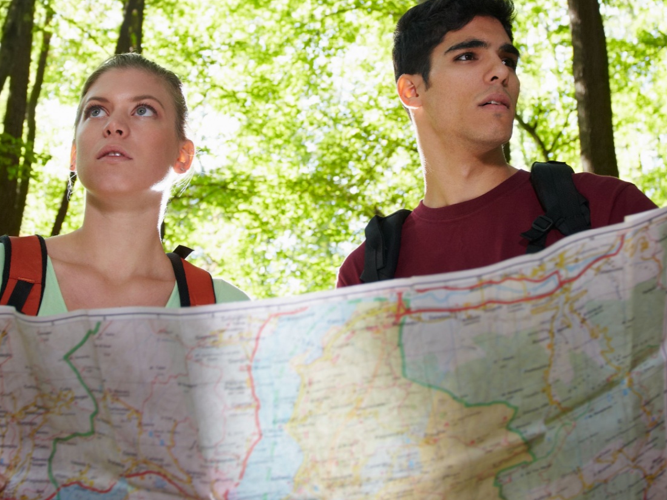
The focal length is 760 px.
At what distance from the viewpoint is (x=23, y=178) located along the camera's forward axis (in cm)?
907

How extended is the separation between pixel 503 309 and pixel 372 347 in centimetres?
25

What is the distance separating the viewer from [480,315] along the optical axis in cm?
138

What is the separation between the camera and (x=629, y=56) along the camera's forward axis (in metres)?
14.9

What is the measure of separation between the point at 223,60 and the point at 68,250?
41.9 feet

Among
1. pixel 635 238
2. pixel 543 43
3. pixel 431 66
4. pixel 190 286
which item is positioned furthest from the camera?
pixel 543 43

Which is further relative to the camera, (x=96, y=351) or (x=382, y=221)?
(x=382, y=221)

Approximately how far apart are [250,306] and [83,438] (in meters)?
0.45

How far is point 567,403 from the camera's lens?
4.79 ft

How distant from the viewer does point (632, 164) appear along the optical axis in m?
17.6

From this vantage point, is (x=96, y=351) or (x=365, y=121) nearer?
(x=96, y=351)

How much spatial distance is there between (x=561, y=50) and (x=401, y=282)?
48.1 feet

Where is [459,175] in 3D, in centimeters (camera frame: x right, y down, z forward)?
(44, -26, 267)

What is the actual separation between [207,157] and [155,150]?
1230 centimetres

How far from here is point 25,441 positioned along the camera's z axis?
1.49 meters

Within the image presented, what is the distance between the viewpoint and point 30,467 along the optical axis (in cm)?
149

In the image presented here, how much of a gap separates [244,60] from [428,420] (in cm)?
1394

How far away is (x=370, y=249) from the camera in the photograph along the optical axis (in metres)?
2.48

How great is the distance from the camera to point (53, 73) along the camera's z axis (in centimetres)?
1432

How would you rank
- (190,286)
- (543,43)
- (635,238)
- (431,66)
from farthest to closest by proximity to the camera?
1. (543,43)
2. (431,66)
3. (190,286)
4. (635,238)

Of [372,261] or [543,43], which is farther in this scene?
[543,43]

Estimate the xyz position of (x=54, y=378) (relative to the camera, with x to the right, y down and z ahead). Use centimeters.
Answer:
(-54, 25, 146)

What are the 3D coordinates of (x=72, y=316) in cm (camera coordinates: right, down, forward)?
(-49, 13, 142)
